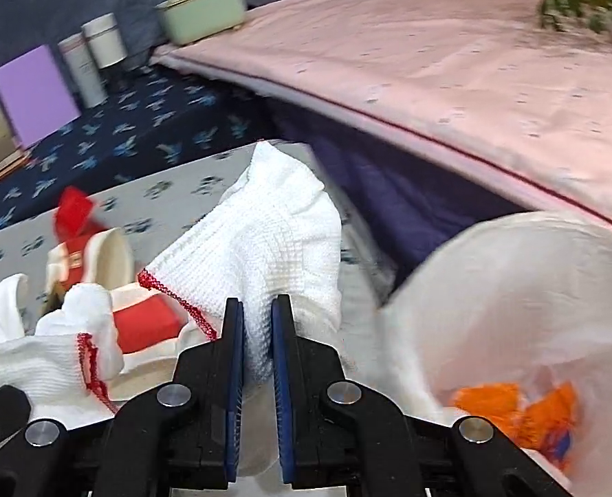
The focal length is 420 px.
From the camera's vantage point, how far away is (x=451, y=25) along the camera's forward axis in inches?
25.87

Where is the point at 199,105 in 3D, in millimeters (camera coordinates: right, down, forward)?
(-204, -276, 774)

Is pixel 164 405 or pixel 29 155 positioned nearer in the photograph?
pixel 164 405

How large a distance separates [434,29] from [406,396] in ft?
2.102

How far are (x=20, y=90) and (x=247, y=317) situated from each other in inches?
40.51

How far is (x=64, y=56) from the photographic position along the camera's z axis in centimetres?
83.4

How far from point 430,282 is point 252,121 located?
0.664m

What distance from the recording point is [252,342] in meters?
0.118

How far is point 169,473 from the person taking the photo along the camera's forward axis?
0.066m

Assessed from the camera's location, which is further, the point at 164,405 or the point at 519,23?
the point at 519,23

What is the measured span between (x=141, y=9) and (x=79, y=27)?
0.547 feet

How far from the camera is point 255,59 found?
0.653 meters

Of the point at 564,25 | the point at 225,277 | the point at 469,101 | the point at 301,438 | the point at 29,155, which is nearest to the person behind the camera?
the point at 301,438

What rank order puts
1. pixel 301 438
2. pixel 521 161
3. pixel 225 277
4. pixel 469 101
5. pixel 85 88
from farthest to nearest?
pixel 85 88
pixel 469 101
pixel 521 161
pixel 225 277
pixel 301 438

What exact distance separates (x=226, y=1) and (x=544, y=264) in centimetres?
84.9

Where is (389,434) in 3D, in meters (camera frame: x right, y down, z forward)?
(0.015, 0.033, 0.070)

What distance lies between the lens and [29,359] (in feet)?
0.440

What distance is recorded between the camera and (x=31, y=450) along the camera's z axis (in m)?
0.058

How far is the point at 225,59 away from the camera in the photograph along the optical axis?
0.713 meters

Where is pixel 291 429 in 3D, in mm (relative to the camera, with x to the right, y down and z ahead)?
(-2, 34, 74)

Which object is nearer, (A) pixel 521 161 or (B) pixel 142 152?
(A) pixel 521 161

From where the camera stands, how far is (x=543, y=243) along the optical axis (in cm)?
33.2

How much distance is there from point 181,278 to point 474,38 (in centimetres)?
65.6
